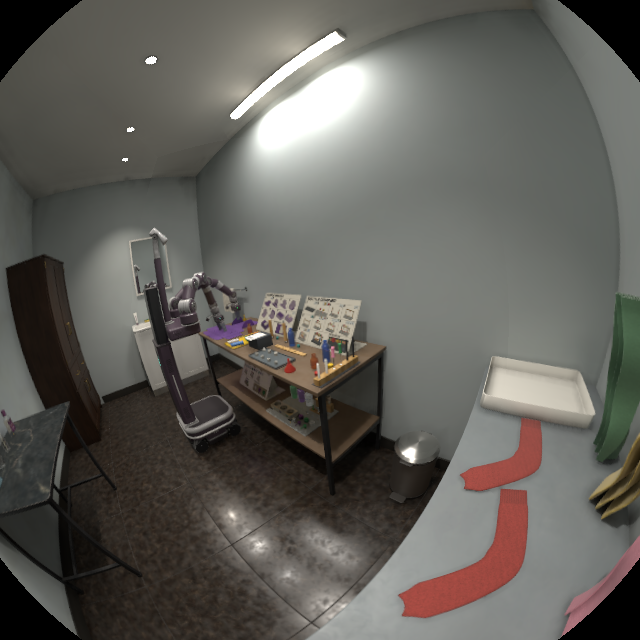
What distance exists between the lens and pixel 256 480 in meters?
1.303

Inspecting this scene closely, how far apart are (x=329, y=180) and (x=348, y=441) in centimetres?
152.6

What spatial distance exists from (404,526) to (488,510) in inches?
34.59

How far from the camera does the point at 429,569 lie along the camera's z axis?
0.776 ft

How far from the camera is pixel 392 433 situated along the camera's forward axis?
1446 millimetres

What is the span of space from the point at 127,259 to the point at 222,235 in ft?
4.282

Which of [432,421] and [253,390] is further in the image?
[253,390]

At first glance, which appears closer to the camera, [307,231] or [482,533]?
[482,533]

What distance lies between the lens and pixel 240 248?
7.061ft

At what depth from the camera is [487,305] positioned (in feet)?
2.890

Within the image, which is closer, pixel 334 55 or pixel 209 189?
pixel 334 55

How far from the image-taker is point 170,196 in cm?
244.7

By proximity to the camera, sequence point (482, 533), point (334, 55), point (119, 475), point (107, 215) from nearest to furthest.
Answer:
point (482, 533) → point (334, 55) → point (119, 475) → point (107, 215)

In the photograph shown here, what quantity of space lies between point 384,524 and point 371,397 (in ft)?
2.689

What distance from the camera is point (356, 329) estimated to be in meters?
1.446

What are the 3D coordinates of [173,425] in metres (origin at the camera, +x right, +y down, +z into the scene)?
(-1.392, 1.002, 1.837)

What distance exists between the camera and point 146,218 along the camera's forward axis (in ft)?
7.491

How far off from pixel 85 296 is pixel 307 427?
287.6cm

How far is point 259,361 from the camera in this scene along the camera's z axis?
49.16 inches

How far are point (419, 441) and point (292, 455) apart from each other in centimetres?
92.0

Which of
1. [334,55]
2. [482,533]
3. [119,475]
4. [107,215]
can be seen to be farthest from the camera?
[107,215]

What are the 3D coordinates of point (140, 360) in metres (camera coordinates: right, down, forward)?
(-2.312, 0.522, 2.466)

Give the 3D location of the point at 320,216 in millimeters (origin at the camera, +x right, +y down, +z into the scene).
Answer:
(3, -643, 1400)
